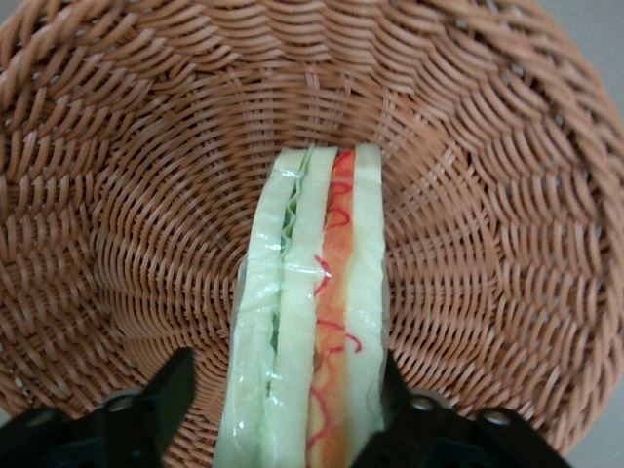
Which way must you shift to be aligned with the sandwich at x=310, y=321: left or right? Right
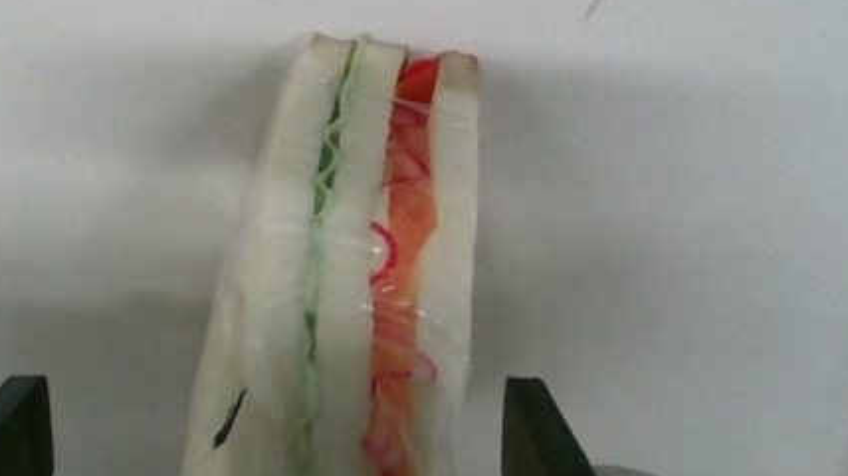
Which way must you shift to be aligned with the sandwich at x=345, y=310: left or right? Right
